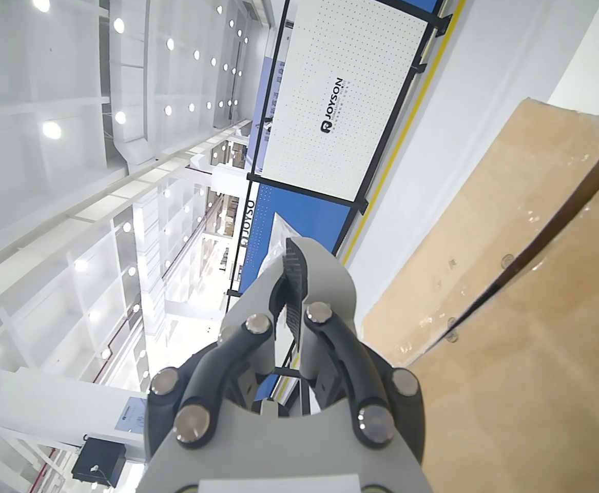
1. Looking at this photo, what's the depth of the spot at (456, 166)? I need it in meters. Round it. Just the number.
1.3
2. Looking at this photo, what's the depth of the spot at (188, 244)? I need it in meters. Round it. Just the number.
6.4
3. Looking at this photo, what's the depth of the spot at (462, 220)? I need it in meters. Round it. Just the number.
0.2
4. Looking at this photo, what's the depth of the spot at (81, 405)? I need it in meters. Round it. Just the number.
2.9
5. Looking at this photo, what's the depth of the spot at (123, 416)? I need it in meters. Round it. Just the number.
3.0
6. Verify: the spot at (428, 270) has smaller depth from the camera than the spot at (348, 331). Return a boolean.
False
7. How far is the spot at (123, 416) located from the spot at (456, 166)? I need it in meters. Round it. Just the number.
4.3
